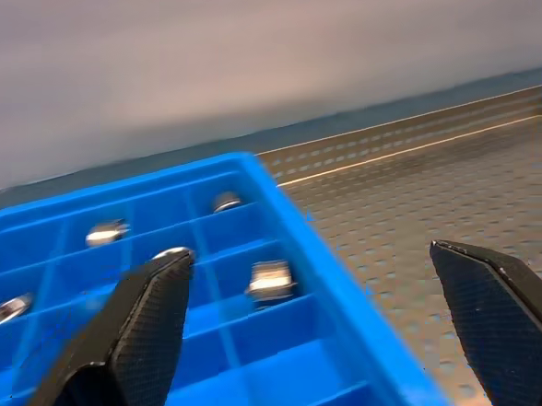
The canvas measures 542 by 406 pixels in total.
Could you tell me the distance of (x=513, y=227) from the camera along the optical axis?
366 mm

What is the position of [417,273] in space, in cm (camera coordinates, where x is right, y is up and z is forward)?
(13.5, -6.6, 33.4)

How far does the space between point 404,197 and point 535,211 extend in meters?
0.135

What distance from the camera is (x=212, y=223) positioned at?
0.306 m

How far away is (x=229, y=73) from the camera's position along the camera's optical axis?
53.8 centimetres

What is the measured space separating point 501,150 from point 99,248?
1.692 feet

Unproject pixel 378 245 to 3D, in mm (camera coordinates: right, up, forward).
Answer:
(110, -44, 372)

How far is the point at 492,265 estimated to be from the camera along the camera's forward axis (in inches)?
3.08

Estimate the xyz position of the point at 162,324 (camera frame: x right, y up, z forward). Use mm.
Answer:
(-23, -26, 79)

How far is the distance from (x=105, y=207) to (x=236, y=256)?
0.133 m

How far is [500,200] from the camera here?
407 millimetres

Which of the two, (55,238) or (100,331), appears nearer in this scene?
(100,331)

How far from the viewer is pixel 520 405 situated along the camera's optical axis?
2.70 inches

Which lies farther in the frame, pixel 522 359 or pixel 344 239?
pixel 344 239

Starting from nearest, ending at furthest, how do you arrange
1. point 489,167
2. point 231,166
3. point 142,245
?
point 142,245, point 231,166, point 489,167

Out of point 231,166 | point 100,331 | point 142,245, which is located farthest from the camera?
point 231,166

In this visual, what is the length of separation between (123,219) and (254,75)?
322 mm

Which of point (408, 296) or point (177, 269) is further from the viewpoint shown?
point (408, 296)

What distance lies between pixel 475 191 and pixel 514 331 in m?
0.409

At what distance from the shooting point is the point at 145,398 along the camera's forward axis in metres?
0.068

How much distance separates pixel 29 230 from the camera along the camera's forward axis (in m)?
0.307

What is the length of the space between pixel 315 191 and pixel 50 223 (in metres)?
0.294

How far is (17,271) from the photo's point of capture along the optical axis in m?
0.270
